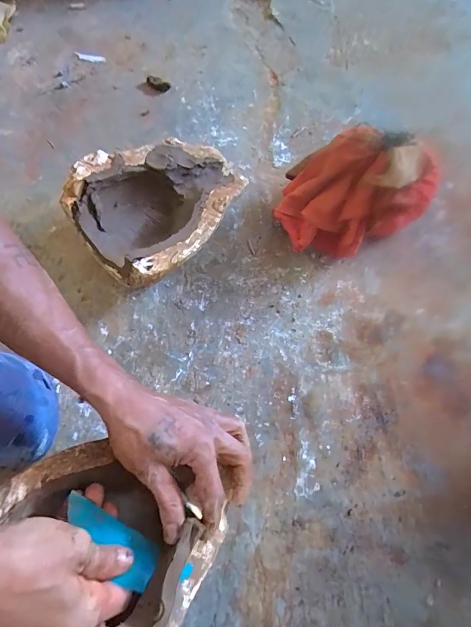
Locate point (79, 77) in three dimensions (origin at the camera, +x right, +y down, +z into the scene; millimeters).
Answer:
(-286, -433, 665)

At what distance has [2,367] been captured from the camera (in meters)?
0.414

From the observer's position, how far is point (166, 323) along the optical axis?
19.21 inches

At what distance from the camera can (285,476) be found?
0.419 metres

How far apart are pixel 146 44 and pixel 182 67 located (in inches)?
3.85

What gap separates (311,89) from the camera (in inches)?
27.06

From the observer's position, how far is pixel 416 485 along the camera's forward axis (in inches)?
16.40

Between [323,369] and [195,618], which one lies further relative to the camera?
[323,369]

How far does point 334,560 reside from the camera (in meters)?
0.388

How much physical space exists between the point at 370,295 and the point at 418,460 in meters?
0.215

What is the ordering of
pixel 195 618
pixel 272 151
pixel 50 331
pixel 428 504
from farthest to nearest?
pixel 272 151
pixel 428 504
pixel 195 618
pixel 50 331

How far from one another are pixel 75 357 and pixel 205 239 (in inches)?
8.42

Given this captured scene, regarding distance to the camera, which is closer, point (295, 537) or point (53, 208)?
point (295, 537)

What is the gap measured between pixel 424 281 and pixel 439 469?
0.246m

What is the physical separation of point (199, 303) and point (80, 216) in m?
0.188

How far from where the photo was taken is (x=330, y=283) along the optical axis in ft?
1.693

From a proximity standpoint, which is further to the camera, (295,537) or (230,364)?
(230,364)

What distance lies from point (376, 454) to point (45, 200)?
593mm

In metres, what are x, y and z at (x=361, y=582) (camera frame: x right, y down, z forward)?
(0.133, 0.284, 0.382)

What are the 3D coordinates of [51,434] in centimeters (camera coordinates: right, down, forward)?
(-20.3, 13.3, 39.9)

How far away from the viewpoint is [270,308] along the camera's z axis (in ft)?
1.642

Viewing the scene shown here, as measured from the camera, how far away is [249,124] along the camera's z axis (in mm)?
632

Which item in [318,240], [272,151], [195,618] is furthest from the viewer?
[272,151]
